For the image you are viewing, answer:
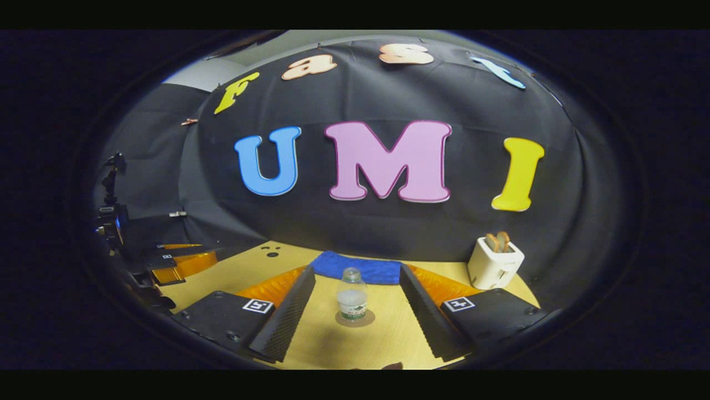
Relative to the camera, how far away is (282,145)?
0.654m

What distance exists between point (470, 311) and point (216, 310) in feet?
0.419

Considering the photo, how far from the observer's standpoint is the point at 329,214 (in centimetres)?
73.2

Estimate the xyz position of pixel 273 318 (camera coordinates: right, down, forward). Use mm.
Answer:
(-38, 56, 70)

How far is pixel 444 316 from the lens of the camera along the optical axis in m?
0.070

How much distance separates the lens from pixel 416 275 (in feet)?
0.414

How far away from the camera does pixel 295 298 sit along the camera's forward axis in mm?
97

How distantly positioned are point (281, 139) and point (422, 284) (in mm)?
751

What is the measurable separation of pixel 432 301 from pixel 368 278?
54.6cm

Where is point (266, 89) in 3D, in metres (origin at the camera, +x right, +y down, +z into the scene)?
(-0.379, -0.653, 0.562)

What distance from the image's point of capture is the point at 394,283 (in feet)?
1.832

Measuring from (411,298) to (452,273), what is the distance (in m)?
0.629

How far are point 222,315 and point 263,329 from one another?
2.3 centimetres

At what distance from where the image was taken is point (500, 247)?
0.494 metres

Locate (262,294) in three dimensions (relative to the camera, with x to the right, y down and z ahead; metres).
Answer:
(-0.056, 0.055, 0.096)

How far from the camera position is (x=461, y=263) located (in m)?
0.660
